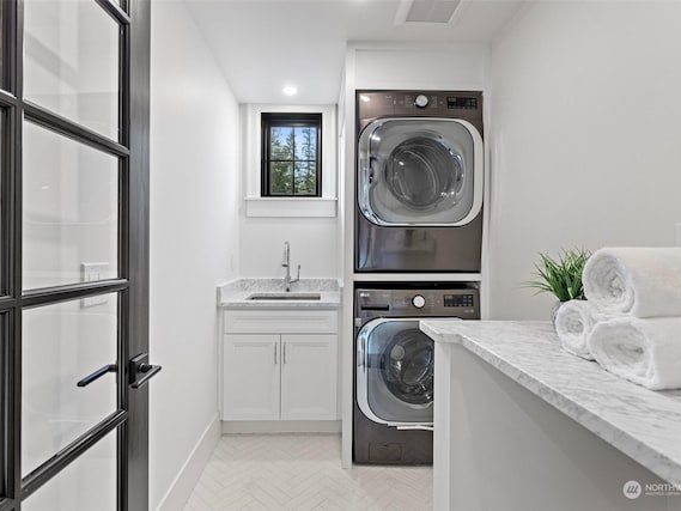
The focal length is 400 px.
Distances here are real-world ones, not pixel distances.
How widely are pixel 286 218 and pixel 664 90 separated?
2.62 metres

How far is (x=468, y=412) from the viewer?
1178mm

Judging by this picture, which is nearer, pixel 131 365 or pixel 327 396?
pixel 131 365

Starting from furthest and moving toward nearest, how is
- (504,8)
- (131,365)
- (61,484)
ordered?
(504,8) → (131,365) → (61,484)

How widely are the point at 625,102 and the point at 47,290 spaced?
1704 mm

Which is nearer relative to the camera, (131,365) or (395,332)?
(131,365)

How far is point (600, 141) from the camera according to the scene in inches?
57.5

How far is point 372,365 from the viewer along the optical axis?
7.83ft

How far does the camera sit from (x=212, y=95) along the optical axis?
97.4 inches

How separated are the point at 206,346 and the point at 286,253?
1.16 m

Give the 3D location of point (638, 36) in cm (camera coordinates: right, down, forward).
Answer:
(92, -68, 128)

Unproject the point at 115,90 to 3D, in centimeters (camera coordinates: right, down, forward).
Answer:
(-60, -44, 106)

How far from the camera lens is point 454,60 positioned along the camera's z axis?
2.41m

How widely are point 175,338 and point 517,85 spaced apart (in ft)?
6.84

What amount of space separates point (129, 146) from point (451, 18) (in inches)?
70.5

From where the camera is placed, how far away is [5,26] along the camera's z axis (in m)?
0.68

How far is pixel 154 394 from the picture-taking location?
162 cm

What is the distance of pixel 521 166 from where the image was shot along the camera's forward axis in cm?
203

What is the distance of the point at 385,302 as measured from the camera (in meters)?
2.38

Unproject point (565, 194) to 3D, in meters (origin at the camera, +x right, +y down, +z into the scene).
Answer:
(0.91, -0.25, 1.67)

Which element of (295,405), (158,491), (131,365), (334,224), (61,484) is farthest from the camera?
(334,224)

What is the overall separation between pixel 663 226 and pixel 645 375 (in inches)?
27.3

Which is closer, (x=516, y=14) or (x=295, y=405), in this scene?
(x=516, y=14)
